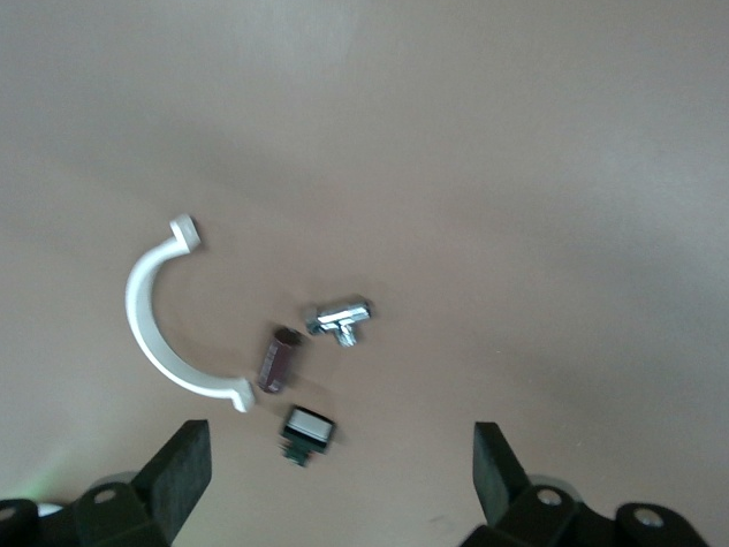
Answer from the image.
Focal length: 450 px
<question>For this image, determine the depth of the point at column 60, row 390. (in cm) Round it.</question>
<answer>51 cm.</answer>
<question>dist the point at column 274, row 183 to the point at column 60, row 390 (cm)? Round it.</question>
<answer>37 cm.</answer>
<question>Judging from the image, how far is the point at column 122, row 165 from the point at column 308, row 356 (cm)? Round it.</question>
<answer>25 cm.</answer>
<question>distance from camera to the point at column 122, row 165 (cm)? Round it.</question>
<answer>41 cm.</answer>
